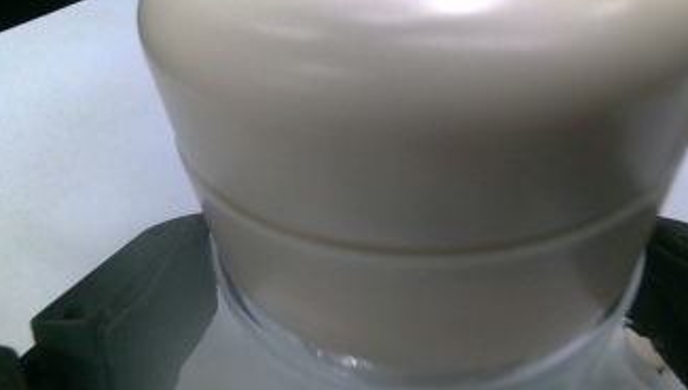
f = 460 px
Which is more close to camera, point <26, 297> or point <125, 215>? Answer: Point <26, 297>.
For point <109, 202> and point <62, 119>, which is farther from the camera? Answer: Point <62, 119>.
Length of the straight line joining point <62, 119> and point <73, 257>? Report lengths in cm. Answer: Approx. 11.3 centimeters.
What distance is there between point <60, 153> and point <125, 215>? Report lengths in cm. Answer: Approx. 7.0 centimeters.
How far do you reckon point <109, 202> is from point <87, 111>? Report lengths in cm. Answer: Approx. 8.9 centimeters.
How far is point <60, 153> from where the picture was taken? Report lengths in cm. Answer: Approx. 23.8 centimeters.
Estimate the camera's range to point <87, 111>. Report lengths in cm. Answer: Approx. 26.7 centimeters.
